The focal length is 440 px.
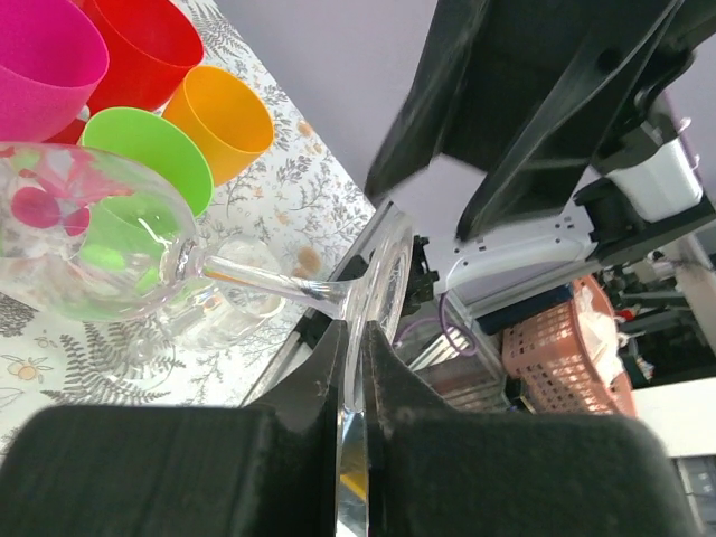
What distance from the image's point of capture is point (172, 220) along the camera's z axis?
6.31 inches

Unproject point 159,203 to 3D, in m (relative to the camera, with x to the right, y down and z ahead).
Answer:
(-0.074, -0.026, 0.159)

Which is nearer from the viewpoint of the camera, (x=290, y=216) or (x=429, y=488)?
(x=429, y=488)

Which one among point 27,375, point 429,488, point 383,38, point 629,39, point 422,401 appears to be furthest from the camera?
point 383,38

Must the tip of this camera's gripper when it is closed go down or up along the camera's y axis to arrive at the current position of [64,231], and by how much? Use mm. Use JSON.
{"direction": "up", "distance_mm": 33}

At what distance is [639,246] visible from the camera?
486 mm

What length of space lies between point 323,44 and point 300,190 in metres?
0.28

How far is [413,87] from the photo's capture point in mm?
163

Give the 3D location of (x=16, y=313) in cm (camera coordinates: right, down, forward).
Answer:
(-26.4, 3.0, 32.9)

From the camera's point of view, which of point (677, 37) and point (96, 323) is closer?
point (677, 37)

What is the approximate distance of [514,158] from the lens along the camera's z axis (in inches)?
5.76

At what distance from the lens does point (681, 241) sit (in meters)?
0.89

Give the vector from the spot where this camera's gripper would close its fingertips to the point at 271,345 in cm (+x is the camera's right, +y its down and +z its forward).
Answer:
(-9.9, 6.2, 34.9)

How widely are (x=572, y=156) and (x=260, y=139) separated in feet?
0.91

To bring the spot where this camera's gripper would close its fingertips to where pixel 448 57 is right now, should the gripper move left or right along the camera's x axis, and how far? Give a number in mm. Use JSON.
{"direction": "right", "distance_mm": 37}

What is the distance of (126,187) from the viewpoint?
0.15 metres

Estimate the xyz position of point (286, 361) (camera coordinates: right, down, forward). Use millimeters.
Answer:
(-86, 101, 505)

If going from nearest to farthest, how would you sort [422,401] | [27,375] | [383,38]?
1. [422,401]
2. [27,375]
3. [383,38]

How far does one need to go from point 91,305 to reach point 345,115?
0.70 metres

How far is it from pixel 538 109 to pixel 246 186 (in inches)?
18.83

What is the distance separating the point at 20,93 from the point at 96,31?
74mm

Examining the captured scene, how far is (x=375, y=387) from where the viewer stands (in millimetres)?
88

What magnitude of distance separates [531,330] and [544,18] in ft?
2.70

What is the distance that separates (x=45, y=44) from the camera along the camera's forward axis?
29.1 centimetres

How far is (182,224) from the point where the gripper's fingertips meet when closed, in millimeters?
74

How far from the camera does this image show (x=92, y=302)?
6.04 inches
